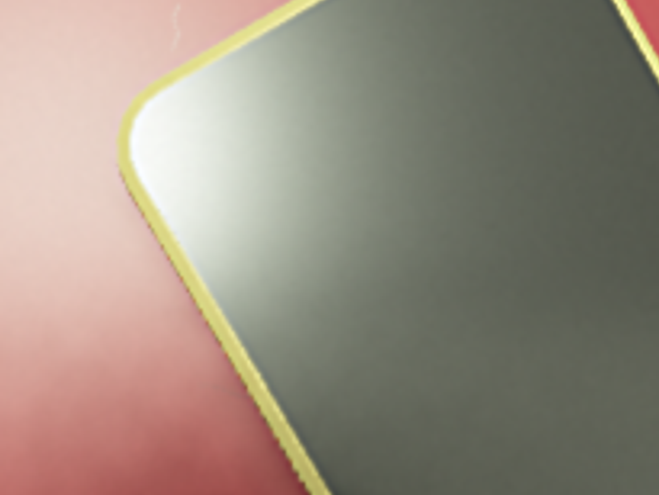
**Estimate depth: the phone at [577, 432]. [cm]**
~17.6 cm

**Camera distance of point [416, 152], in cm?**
~17.5 cm

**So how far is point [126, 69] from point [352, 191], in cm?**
~3.5 cm

